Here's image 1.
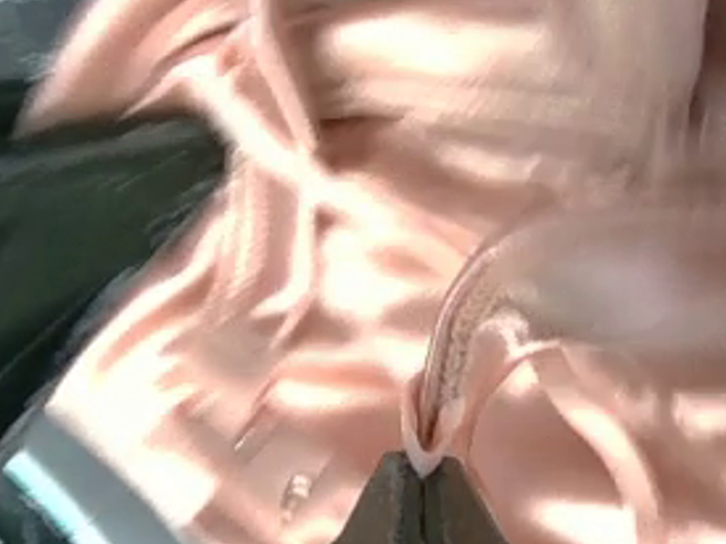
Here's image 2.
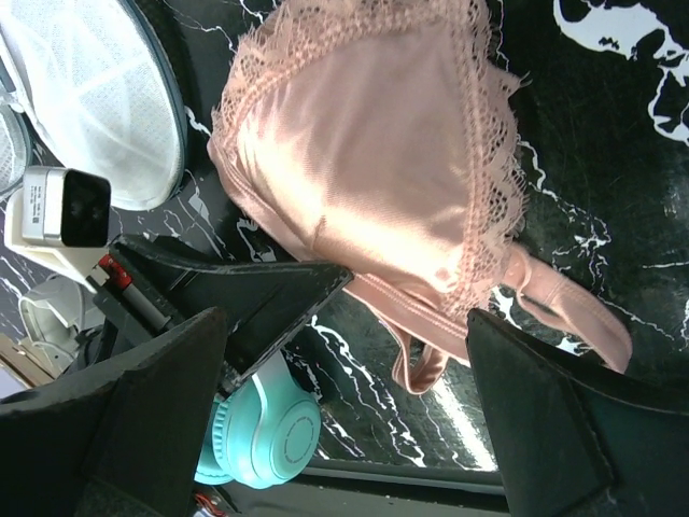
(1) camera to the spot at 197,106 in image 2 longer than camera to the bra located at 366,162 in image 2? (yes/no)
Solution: yes
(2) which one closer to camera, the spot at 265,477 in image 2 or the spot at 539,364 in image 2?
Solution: the spot at 539,364 in image 2
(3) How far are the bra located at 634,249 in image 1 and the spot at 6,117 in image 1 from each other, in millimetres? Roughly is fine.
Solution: 91 mm
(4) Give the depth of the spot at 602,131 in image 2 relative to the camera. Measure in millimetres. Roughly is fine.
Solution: 158 mm
